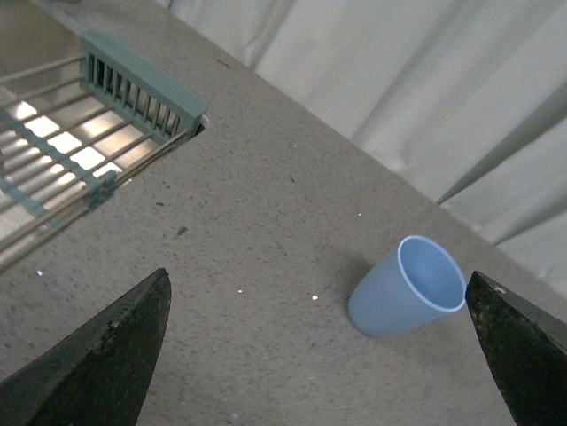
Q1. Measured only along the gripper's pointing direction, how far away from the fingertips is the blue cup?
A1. around 15.9cm

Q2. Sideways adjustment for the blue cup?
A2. right: 9.5cm

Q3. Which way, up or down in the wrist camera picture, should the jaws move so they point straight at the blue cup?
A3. down

